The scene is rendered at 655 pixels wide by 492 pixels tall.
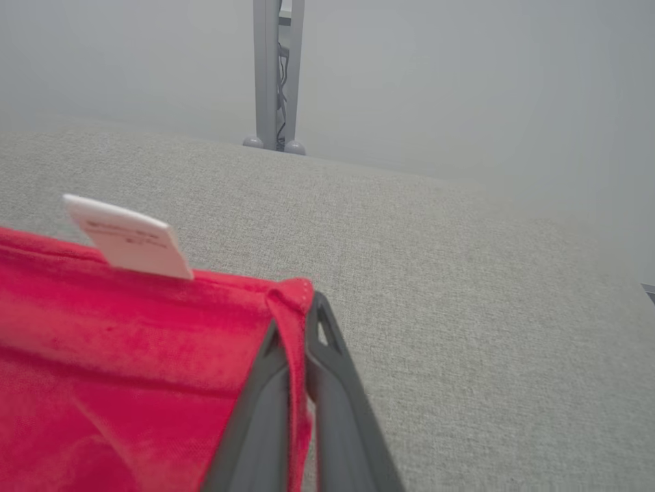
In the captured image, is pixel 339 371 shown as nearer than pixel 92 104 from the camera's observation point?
Yes

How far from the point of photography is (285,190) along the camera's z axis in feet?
0.914

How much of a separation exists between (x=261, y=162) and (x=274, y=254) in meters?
0.136

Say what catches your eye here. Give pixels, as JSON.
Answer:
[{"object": "white tag", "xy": [127, 240]}]

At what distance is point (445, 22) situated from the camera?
0.483m

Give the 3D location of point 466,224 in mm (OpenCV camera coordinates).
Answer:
(111, -17, 284)

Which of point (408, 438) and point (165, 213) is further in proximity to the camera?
point (165, 213)

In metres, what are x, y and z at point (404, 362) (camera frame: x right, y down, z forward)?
(0.038, 0.059, 0.175)

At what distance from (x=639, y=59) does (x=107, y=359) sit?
700 mm

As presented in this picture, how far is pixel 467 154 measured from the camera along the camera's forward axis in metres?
0.608

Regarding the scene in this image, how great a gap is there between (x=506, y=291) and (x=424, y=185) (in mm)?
138

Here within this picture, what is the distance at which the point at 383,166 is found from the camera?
2.112 feet

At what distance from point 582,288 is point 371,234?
0.507ft

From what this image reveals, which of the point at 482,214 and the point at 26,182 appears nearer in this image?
the point at 26,182

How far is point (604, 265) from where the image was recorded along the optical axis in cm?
28.7

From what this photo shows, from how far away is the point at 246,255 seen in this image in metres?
0.209

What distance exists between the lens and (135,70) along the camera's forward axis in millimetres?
557

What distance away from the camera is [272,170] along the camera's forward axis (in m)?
0.304
